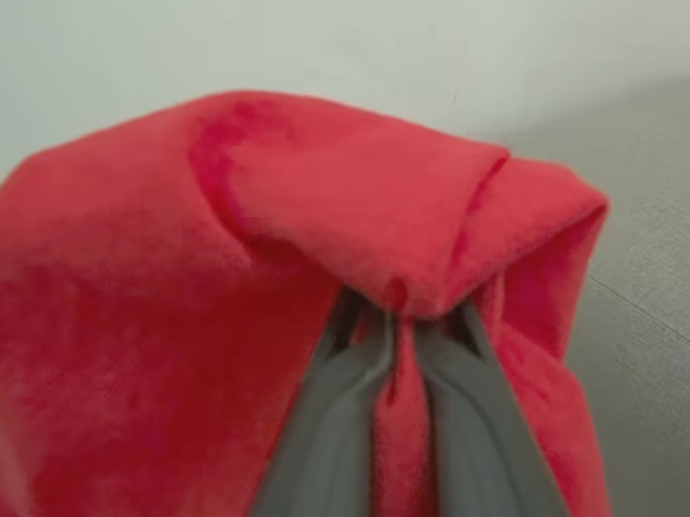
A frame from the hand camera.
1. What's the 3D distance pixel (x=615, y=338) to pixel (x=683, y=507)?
It's about 13.7 cm.
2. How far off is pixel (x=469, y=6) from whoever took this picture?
Maybe 75.8 cm.
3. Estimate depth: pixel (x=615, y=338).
Somewhere near 50.1 cm.
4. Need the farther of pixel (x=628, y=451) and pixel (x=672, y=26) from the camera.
Pixel (x=672, y=26) is the more distant one.
